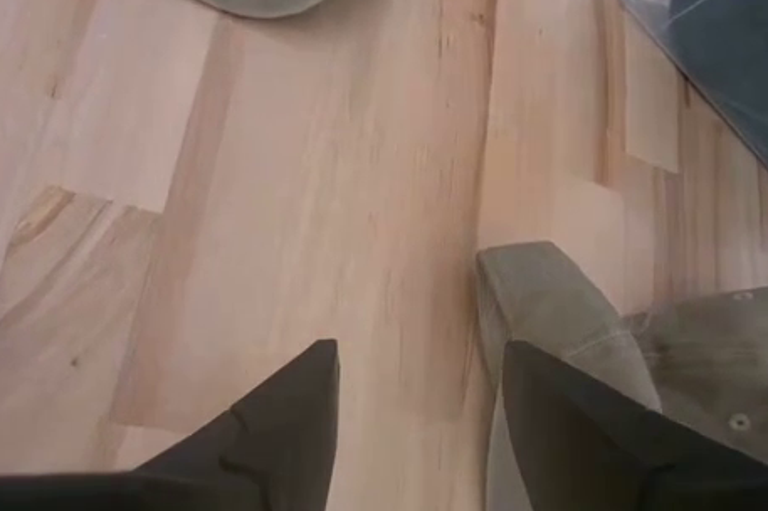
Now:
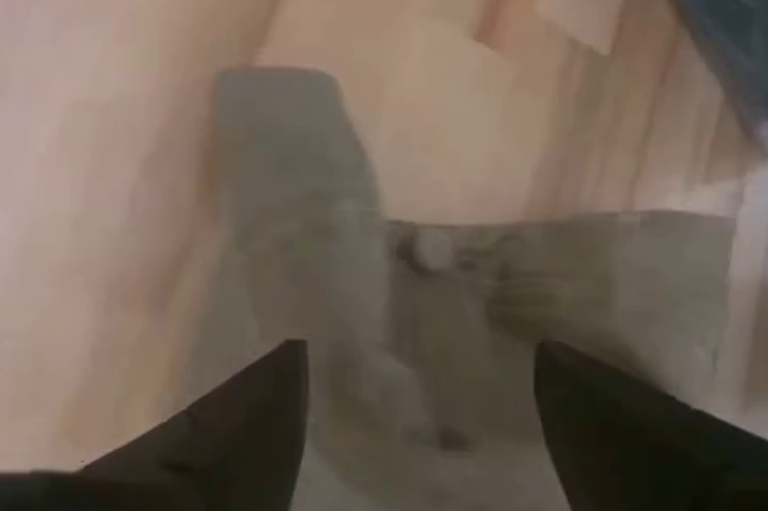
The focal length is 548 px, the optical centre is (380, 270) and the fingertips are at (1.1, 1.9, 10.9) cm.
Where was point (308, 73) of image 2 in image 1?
[539, 244]
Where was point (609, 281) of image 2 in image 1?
[752, 345]
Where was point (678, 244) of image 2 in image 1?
out of view
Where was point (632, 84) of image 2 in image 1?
[698, 187]
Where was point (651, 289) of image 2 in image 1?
out of view
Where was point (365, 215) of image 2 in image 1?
[627, 336]
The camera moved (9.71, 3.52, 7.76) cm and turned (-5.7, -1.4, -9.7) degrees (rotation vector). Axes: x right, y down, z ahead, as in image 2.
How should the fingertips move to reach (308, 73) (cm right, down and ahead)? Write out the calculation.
Same point in image 1: (539, 244)
Lens distortion: small
Corrected for the turn = (539, 244) rotated by (5.7, 1.4, 9.7) degrees = (562, 218)
Disparity in x = 562 - 308 = 254 px
Pixels from centre = 562 - 380 = 182 px
Depth = (focal length * move right - pixels from centre * move ahead) / disparity = (548 * 9.71 - 182 * 7.76) / 254 = (5321.08 - 1412.32) / 254 = 3908.76 / 254 = 15.4 cm
Right of the camera = (x - centre x) * depth / focal length = (308 - 380) * 15.4 / 548 = -2.0 cm
Down from the camera = (y - centre y) * depth / focal length = (73 - 270) * 15.4 / 548 = -5.5 cm
From the fingertips = (right, down, depth) - fingertips = (-2.0, -5.5, 15.4) - (1.1, 1.9, 10.9) = (-3.1, -7.4, 4.5) cm
Between the fingers? no
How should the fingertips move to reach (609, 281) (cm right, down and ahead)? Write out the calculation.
Same point in image 1: (752, 345)
Lens distortion: small
Corrected for the turn = (752, 345) rotated by (5.7, 1.4, 9.7) degrees = (753, 354)
Disparity in x = 753 - 609 = 144 px
Pixels from centre = 753 - 380 = 373 px
Depth = (focal length * move right - pixels from centre * move ahead) / disparity = (548 * 9.71 - 373 * 7.76) / 144 = (5321.08 - 2894.48) / 144 = 2426.6 / 144 = 16.9 cm
Right of the camera = (x - centre x) * depth / focal length = (609 - 380) * 16.9 / 548 = 7.1 cm
Down from the camera = (y - centre y) * depth / focal length = (281 - 270) * 16.9 / 548 = 0.3 cm
From the fingertips = (right, down, depth) - fingertips = (7.1, 0.3, 16.9) - (1.1, 1.9, 10.9) = (6.0, -1.6, 6.0) cm
Between the fingers? no
